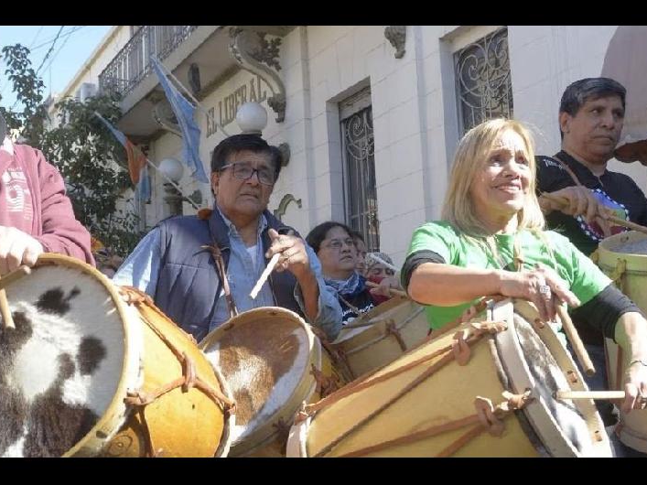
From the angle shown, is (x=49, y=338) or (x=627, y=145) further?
(x=627, y=145)

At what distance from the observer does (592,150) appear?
3181mm

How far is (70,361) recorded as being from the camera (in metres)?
1.95

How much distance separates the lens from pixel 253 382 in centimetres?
278

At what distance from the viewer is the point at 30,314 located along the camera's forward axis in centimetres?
197

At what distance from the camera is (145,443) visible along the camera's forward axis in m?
1.98

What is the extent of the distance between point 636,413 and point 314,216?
6.72 meters

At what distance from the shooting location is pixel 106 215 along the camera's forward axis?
1283cm

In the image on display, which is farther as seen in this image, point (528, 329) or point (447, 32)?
point (447, 32)

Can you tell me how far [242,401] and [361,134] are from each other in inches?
248

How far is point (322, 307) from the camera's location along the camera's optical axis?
3195mm

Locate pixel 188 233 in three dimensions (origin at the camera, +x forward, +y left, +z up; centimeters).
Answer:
(321, 50, 3)

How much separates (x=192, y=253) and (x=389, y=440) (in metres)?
1.35

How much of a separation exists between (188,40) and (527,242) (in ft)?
30.0

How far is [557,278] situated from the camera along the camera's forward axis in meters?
1.97

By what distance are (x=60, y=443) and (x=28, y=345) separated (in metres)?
0.23

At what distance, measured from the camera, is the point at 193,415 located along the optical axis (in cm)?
213

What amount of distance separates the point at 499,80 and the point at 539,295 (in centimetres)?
524

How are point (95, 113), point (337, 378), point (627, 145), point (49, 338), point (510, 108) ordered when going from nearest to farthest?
point (49, 338) → point (337, 378) → point (627, 145) → point (510, 108) → point (95, 113)

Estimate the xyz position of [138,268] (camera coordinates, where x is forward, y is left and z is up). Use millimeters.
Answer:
(3119, 665, -94)

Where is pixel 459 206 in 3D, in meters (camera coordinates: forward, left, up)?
(2.39, -0.38, 0.10)

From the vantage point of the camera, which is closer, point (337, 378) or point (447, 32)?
point (337, 378)

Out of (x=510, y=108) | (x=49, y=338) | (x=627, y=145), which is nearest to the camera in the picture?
(x=49, y=338)
